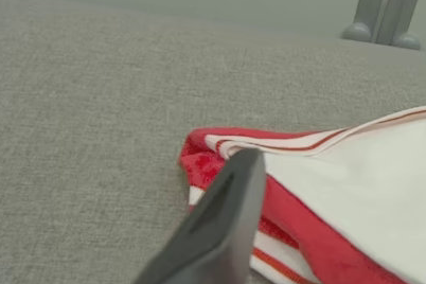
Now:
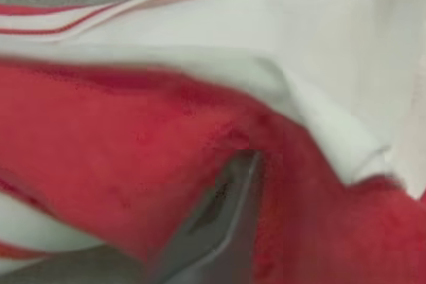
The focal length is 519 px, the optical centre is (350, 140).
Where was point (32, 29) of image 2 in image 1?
[296, 146]
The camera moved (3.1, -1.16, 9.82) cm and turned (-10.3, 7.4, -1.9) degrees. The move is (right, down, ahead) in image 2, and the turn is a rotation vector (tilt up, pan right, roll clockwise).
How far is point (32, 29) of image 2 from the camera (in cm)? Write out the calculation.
Match in image 1: (296, 146)
Lens distortion: too large to triangulate
Depth by eye ≈ 13.8 cm
